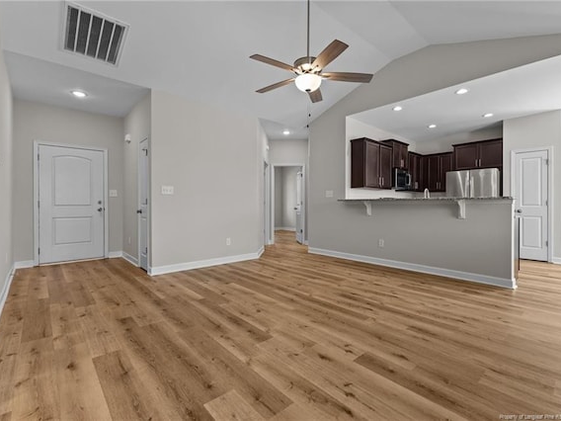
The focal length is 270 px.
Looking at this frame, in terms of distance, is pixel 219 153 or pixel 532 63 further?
pixel 219 153

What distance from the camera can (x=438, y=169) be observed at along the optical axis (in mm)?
6616

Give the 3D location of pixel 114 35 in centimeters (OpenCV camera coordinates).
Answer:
(-182, -192, 308)

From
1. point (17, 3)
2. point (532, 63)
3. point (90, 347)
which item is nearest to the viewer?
point (90, 347)

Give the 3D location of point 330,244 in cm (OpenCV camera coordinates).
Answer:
(103, 70, 558)

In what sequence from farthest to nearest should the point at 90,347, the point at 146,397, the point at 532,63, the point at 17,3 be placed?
the point at 532,63 > the point at 17,3 > the point at 90,347 > the point at 146,397

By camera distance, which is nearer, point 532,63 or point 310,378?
point 310,378

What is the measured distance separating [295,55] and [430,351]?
3850 mm

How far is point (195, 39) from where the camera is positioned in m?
3.34

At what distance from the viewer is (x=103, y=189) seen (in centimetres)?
533

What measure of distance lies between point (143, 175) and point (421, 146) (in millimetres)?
6542

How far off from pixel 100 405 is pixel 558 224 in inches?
266

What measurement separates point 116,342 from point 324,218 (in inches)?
169

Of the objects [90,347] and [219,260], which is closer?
[90,347]

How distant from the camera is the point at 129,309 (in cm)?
271

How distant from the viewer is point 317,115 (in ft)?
18.8

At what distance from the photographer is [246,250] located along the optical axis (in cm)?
517

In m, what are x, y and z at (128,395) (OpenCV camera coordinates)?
(-0.80, 0.98, 1.49)

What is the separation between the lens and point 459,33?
3.43m

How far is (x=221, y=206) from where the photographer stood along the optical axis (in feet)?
15.8

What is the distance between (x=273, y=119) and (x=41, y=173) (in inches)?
162

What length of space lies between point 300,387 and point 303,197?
6.35m

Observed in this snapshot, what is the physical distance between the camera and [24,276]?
407 cm
